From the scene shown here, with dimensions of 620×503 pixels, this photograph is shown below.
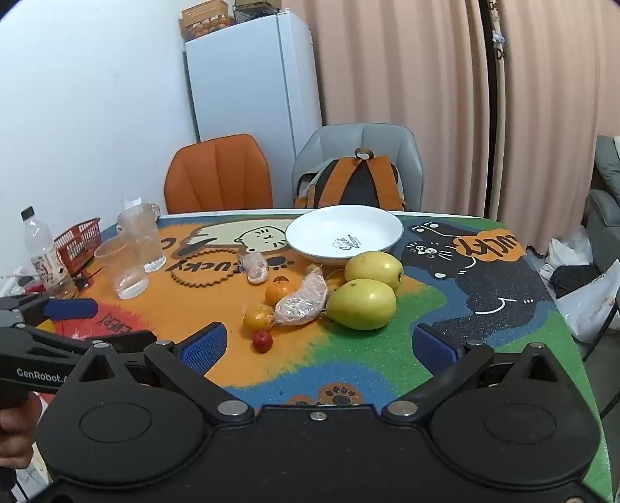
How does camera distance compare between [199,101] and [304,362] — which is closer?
[304,362]

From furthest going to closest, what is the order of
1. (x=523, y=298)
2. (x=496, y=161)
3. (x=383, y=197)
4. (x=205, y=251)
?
1. (x=496, y=161)
2. (x=383, y=197)
3. (x=205, y=251)
4. (x=523, y=298)

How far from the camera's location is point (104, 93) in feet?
2.359

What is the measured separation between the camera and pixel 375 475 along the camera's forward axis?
3.9 centimetres

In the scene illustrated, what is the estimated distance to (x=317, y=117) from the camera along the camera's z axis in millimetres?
1443

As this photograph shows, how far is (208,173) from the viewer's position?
121.6 cm

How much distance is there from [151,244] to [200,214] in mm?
289

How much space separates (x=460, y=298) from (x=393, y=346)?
0.441 ft

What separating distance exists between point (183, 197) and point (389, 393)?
1.204 meters

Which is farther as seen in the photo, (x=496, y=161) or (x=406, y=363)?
(x=496, y=161)

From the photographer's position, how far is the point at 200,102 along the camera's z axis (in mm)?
1191

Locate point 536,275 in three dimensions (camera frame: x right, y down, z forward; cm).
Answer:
(37.2, 3.5, 39.1)

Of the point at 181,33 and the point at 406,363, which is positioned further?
the point at 181,33

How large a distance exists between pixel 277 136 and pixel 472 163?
1.136 meters

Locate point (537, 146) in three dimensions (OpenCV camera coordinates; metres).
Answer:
(1.318, -0.652, 1.274)

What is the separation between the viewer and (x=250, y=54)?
1038 mm

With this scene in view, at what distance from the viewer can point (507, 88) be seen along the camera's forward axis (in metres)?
1.175

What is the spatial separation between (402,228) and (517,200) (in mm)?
1518

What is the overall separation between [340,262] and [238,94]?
1.107 meters

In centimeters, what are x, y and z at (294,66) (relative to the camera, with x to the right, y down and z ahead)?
(-10.4, -81.0, 105.1)

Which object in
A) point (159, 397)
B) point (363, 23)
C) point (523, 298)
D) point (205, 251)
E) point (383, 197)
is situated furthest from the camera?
point (363, 23)

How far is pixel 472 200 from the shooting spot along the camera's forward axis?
5.242 feet

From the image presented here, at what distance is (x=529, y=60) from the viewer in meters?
1.017
